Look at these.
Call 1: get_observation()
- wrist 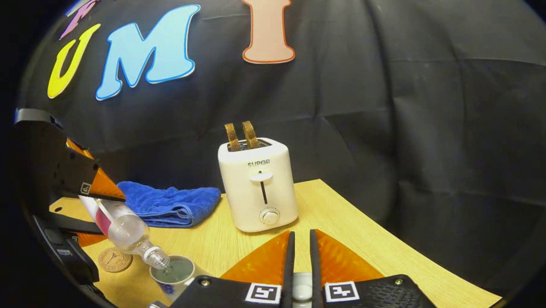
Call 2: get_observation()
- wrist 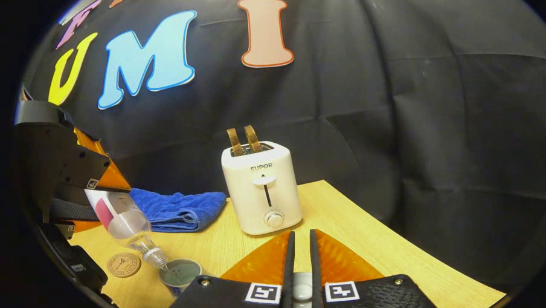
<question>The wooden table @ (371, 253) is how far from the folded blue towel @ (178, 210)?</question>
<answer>Estimated: 42.2 centimetres.</answer>
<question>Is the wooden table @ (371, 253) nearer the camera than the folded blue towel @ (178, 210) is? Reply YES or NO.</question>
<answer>YES</answer>
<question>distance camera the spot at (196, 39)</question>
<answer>Somewhere near 44.7 centimetres.</answer>
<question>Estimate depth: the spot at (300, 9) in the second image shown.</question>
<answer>The depth is 50.2 centimetres.</answer>
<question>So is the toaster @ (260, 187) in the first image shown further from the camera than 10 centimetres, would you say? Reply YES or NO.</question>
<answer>YES</answer>
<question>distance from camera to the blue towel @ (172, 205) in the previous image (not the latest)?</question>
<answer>Roughly 39.9 centimetres from the viewpoint.</answer>
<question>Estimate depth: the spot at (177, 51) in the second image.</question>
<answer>The depth is 43.5 centimetres.</answer>
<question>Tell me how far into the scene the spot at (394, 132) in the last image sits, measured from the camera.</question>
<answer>About 44.8 centimetres.</answer>
